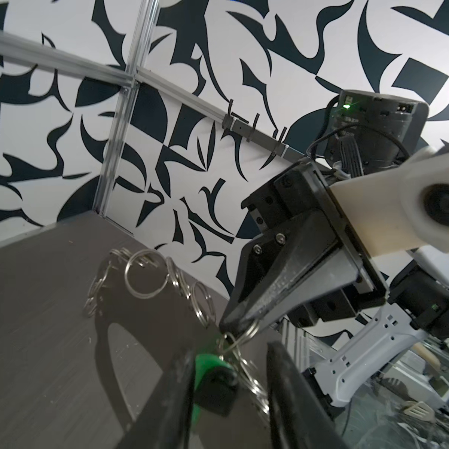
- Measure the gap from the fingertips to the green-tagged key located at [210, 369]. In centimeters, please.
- 1.3 centimeters
